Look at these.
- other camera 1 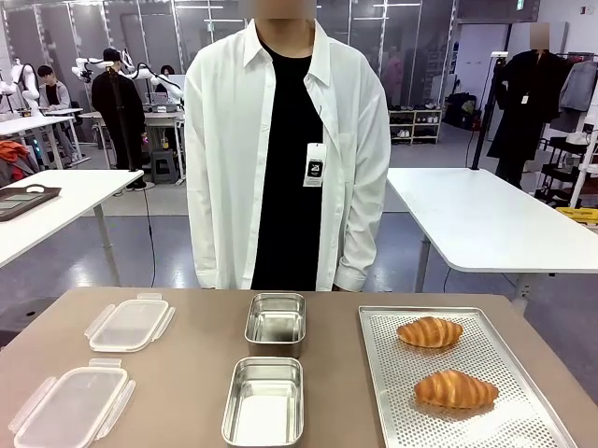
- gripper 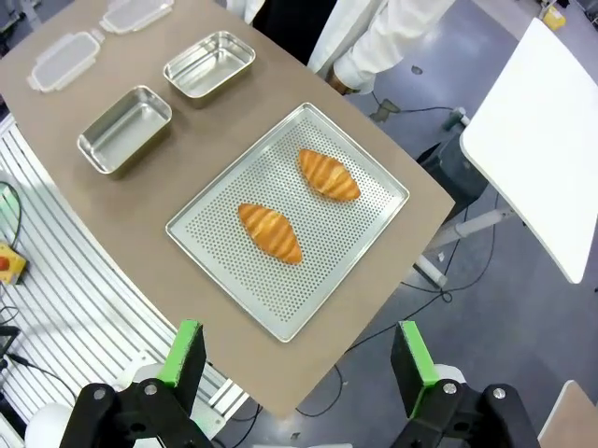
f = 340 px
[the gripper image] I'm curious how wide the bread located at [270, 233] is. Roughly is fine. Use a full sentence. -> The breadth of the bread located at [270, 233] is about 7 centimetres.
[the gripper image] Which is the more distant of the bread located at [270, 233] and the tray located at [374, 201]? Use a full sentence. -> Ranking the bread located at [270, 233] and the tray located at [374, 201] by depth, the farther comes out as the tray.
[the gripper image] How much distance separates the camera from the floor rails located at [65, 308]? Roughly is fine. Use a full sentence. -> The distance between the camera and the floor rails located at [65, 308] comes out to 65 centimetres.
